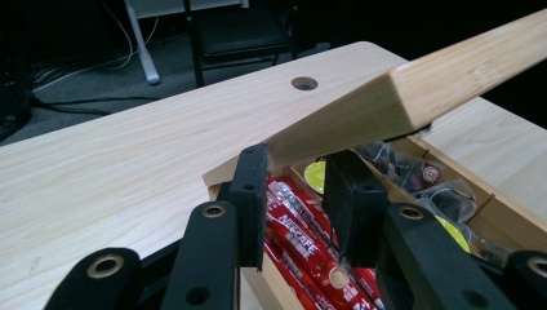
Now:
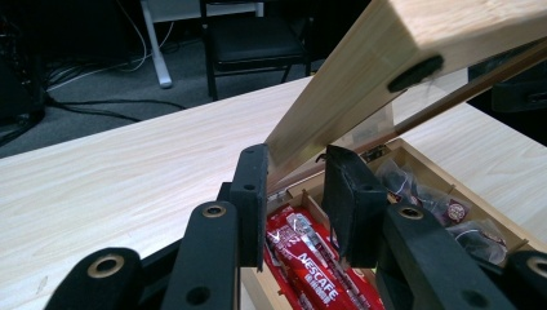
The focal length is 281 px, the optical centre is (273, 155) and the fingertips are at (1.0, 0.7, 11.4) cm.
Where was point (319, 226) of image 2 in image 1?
[300, 192]
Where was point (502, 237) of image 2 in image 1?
[472, 193]
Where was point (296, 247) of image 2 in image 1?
[277, 210]
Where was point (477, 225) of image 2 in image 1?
[450, 185]
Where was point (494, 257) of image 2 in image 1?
[465, 212]
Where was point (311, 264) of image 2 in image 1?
[291, 224]
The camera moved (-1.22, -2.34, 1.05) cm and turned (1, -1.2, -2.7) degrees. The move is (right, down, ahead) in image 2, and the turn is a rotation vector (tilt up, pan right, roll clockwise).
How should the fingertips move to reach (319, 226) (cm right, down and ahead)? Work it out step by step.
In image 1: (300, 192)
Lens distortion: small
Corrected for the turn = (300, 192) rotated by (-1, 1.2, 2.7) degrees = (304, 198)
Disparity in y = 198 - 226 = -28 px
Pixels from centre = 198 - 155 = 43 px
Depth = (focal length × move down - pixels from centre × move ahead) / disparity = (281 × (-2.34) - 43 × 1.05) / (-28) = (-657.54 - 45.15) / (-28) = -702.69 / (-28) = 25.1 cm
Right of the camera = (x - centre x) × depth / focal length = (319 - 273) × 25.1 / 281 = 4.1 cm
Down from the camera = (y - centre y) × depth / focal length = (226 - 155) × 25.1 / 281 = 6.3 cm
Offset = (right, down, depth) - fingertips = (4.1, 6.3, 25.1) - (1.0, 0.7, 11.4) = (3.1, 5.6, 13.7) cm
Between the fingers? no
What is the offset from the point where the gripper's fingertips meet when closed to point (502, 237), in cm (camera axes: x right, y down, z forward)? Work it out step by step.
In image 1: (472, 193)
Lens distortion: small
Corrected for the turn = (472, 193) rotated by (-1, 1.2, 2.7) degrees = (479, 208)
Disparity in y = 208 - 237 = -29 px
Pixels from centre = 208 - 155 = 53 px
Depth = (focal length × move down - pixels from centre × move ahead) / disparity = (281 × (-2.34) - 53 × 1.05) / (-29) = (-657.54 - 55.65) / (-29) = -713.19 / (-29) = 24.6 cm
Right of the camera ≈ 20.3 cm
Down from the camera ≈ 7.2 cm
Offset = (right, down, depth) - fingertips = (20.3, 7.2, 24.6) - (1.0, 0.7, 11.4) = (19.3, 6.5, 13.2) cm
Between the fingers? no
